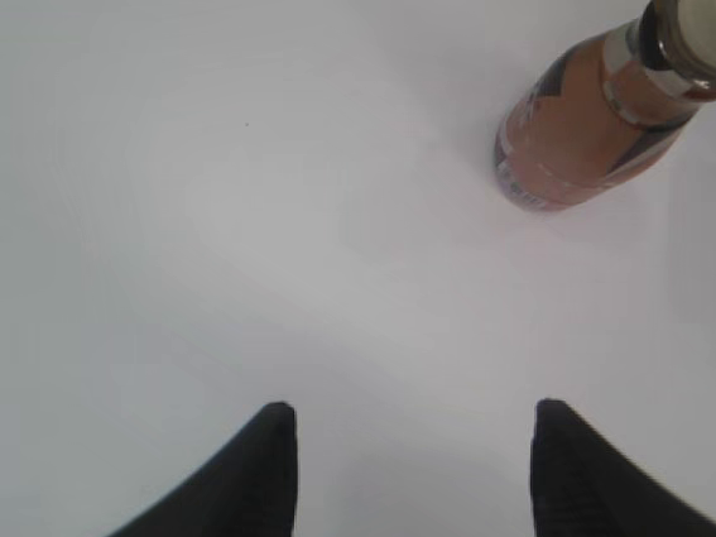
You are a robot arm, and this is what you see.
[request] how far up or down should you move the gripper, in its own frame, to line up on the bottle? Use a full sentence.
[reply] For the arm to point straight at the bottle, its up/down shift in the gripper's own frame is 5.4cm up.
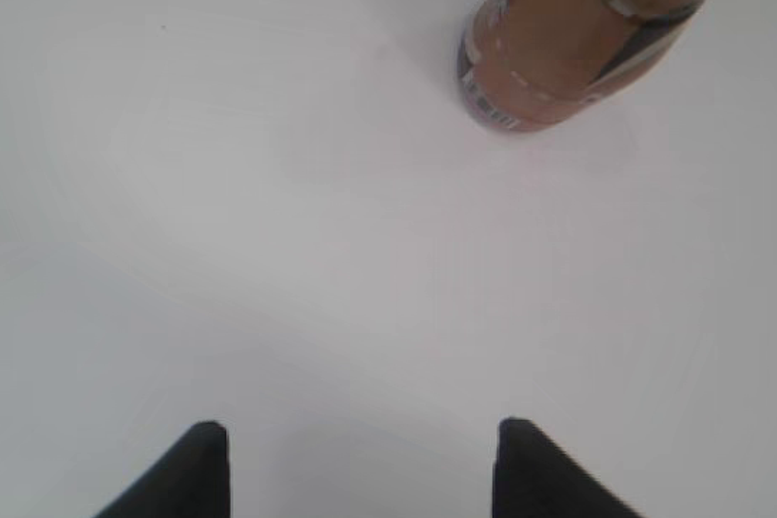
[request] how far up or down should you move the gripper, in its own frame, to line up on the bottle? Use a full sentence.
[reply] For the arm to point straight at the bottle, its up/down shift in the gripper's own frame is 6.6cm up.
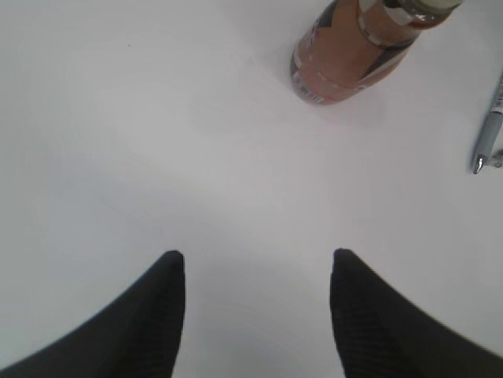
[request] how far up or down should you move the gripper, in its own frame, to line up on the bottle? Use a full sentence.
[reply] For the arm to point straight at the bottle, its up/down shift in the gripper's own frame is 6.6cm up.
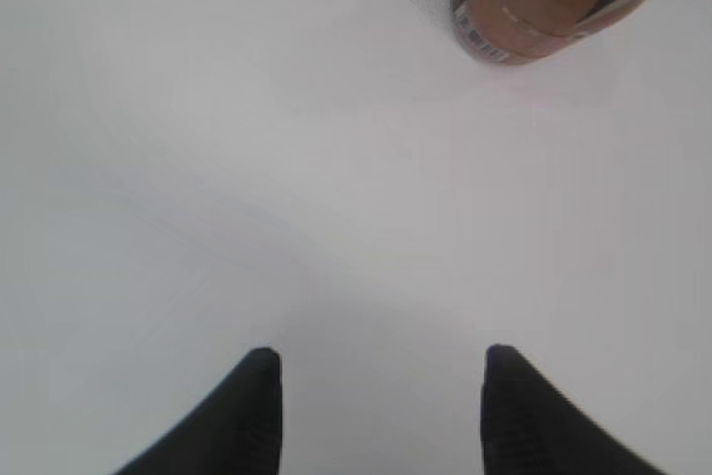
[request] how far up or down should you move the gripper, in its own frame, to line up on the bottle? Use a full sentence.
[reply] For the arm to point straight at the bottle, its up/down shift in the gripper's own frame is 6.9cm up.
